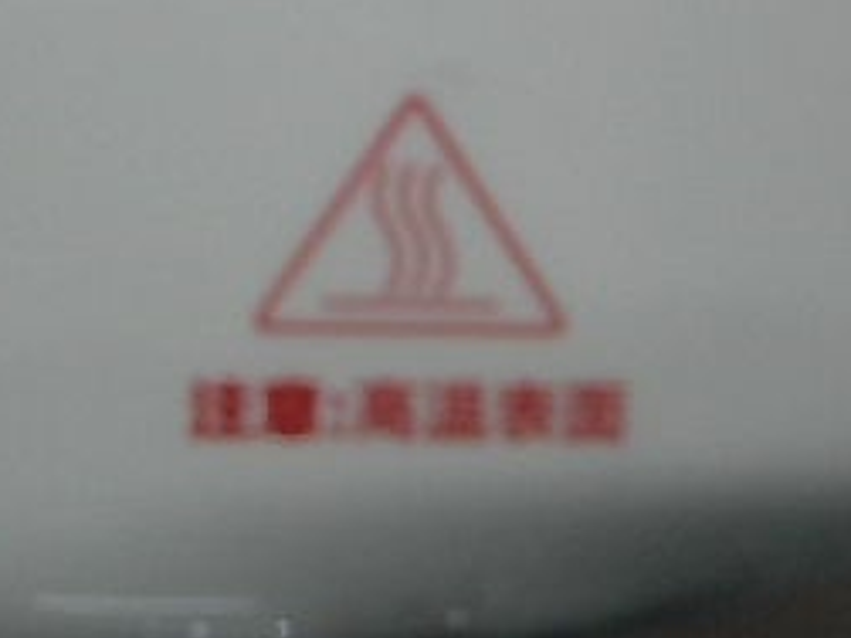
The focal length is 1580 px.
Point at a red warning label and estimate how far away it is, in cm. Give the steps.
Position in the image: (415, 256)
Edges: (410, 96), (410, 334)
Apparent span = 334 - 96 = 238 px
Actual span ≈ 1.4 cm
Depth = focal length · actual span / apparent span = 1580 · 1.4 / 238 = 9.3 cm
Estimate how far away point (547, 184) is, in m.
0.089
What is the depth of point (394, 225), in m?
0.089
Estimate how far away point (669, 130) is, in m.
0.089
